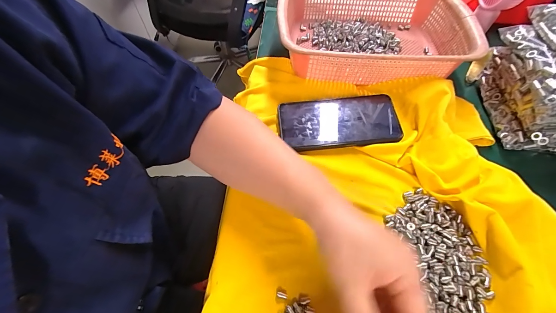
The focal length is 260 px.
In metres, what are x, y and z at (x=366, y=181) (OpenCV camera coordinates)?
(0.112, 0.032, 0.325)

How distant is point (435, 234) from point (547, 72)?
228mm

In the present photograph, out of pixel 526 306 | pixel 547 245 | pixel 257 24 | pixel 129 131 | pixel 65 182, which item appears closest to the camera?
pixel 65 182

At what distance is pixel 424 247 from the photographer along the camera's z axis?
0.273 meters

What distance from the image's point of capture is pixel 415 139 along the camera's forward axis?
35.5 cm

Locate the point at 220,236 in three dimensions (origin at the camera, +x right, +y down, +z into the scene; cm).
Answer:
(-6.3, 8.8, 28.2)

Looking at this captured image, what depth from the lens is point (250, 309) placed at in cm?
24.5

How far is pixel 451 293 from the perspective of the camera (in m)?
0.247

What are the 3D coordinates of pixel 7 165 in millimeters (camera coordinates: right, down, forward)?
(-147, 5, 140)

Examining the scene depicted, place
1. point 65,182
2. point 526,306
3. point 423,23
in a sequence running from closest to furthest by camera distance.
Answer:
point 65,182 < point 526,306 < point 423,23

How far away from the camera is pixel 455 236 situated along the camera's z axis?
0.283 m

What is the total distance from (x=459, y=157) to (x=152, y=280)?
39.1cm

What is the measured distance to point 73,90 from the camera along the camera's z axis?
162mm

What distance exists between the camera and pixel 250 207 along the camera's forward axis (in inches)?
11.66

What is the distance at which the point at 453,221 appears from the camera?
294mm

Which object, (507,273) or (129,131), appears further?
(507,273)

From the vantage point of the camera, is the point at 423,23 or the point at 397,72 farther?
the point at 423,23

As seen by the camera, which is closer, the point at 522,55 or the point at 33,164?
the point at 33,164

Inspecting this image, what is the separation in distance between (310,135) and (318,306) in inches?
7.85

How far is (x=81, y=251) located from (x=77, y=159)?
0.067 metres

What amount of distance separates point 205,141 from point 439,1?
18.38 inches

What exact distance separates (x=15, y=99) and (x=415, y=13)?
22.66 inches

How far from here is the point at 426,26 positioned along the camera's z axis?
1.581ft
